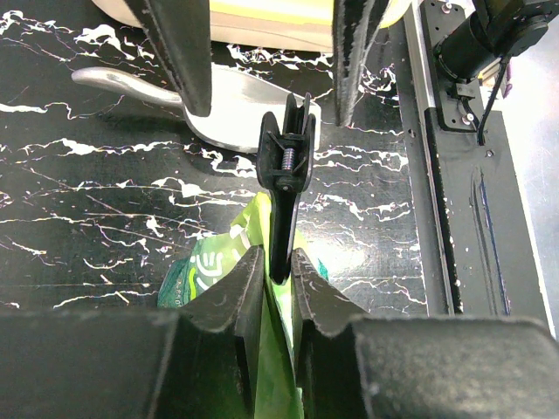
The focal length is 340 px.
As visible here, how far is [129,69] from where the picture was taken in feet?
1.140

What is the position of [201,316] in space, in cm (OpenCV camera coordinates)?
(-1.7, 2.3, 7.5)

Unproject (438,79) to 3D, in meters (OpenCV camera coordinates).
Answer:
(0.207, -0.175, 0.443)

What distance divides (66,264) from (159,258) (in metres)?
0.076

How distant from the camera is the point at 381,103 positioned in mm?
422

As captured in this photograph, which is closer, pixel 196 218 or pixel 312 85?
pixel 196 218

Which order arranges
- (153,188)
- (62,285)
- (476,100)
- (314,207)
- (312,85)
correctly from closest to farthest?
(62,285) < (153,188) < (314,207) < (312,85) < (476,100)

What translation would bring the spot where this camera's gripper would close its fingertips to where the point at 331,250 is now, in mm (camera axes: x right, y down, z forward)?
(55, 20, 210)

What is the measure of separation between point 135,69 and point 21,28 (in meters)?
0.109

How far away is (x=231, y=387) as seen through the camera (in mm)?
63

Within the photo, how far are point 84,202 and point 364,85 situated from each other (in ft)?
1.114

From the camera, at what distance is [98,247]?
0.990 feet

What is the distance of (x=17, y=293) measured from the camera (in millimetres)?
278

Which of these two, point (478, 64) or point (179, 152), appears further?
point (478, 64)

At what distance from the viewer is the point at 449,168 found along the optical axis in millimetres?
425

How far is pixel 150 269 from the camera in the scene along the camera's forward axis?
30.9cm

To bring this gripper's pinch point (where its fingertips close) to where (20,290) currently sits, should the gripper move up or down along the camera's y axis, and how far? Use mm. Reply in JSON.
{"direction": "down", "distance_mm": 45}

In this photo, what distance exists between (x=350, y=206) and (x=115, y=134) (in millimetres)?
252

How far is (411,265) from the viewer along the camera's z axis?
38.0 centimetres

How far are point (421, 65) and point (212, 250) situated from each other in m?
0.413

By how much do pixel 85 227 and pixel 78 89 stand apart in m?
0.138

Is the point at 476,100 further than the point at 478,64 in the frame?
Yes

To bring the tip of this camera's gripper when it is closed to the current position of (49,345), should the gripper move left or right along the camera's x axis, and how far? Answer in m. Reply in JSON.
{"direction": "left", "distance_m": 0.020}

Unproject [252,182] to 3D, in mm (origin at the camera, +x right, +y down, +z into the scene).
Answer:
(-29, -31, 354)

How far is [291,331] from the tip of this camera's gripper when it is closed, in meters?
0.033

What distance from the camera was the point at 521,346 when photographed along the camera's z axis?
3.2cm

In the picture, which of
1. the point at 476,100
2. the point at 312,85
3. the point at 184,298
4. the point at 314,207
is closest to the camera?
the point at 184,298
